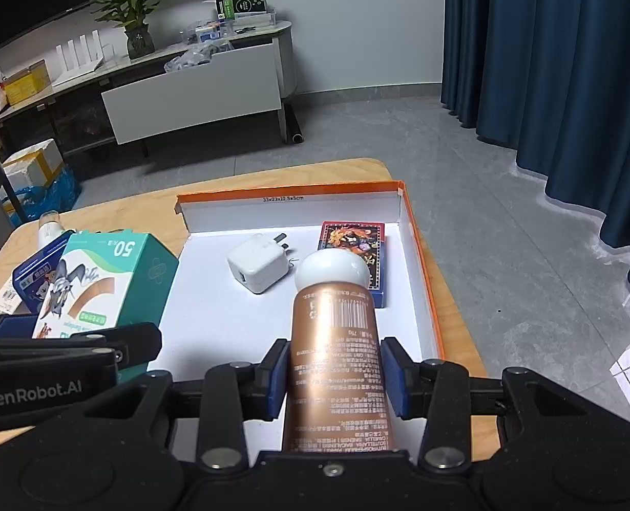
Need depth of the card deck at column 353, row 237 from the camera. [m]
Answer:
The card deck at column 353, row 237 sits about 0.339 m away.
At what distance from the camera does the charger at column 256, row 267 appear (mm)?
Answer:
312 mm.
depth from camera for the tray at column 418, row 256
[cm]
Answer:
It's about 28.0 cm away.
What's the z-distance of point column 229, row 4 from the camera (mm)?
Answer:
I'd estimate 1261 mm.
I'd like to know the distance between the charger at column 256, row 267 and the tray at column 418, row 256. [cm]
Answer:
Looks like 13.0 cm.
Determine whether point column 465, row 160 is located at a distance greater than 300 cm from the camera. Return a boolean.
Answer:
False
